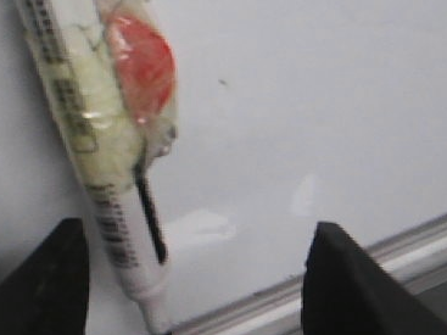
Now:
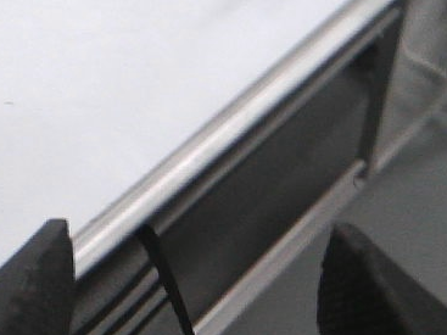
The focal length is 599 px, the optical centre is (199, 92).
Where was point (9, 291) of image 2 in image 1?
on the gripper
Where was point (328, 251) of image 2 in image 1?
on the gripper
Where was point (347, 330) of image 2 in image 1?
on the gripper
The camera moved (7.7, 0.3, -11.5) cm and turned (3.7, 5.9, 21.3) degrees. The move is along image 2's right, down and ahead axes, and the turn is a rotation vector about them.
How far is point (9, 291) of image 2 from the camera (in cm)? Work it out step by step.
Match in image 1: it moves with the camera, so can't triangulate
Depth ≈ 8.6 cm
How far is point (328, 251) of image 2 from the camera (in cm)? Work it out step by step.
Match in image 1: it moves with the camera, so can't triangulate
Depth ≈ 10.6 cm
